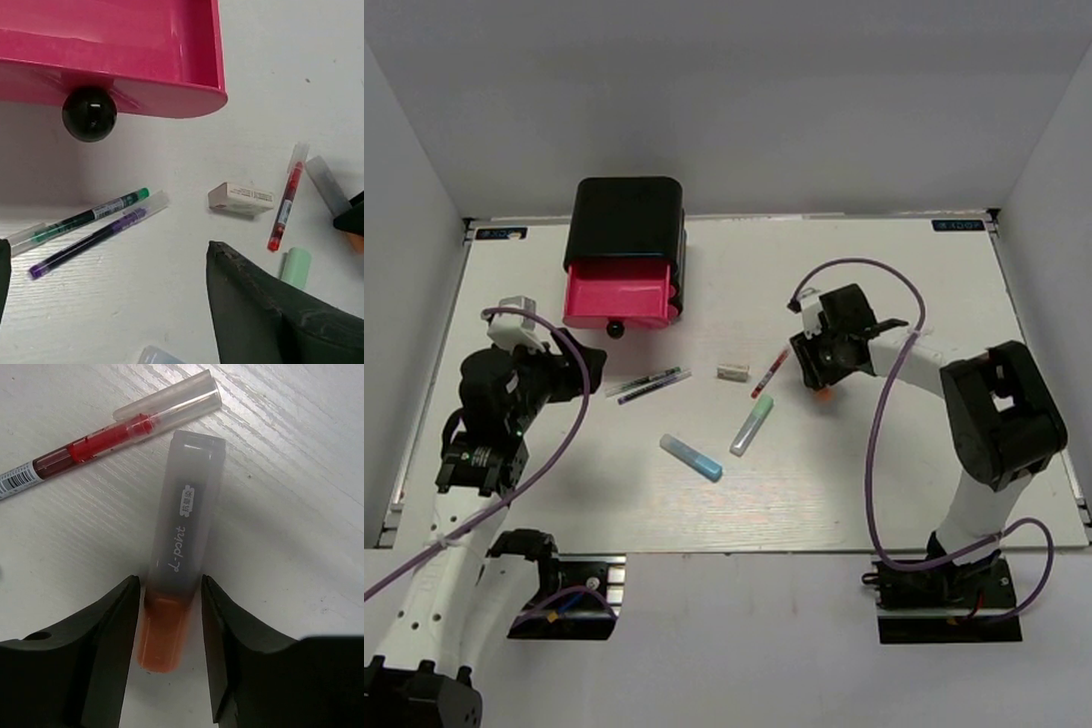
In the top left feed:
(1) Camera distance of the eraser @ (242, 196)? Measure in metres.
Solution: 0.414
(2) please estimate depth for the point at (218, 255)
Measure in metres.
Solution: 0.132
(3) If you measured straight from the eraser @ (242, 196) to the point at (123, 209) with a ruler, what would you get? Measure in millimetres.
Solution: 112
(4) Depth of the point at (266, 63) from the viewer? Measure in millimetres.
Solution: 550
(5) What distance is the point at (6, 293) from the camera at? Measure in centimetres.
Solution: 13.9
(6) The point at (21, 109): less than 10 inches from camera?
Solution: No
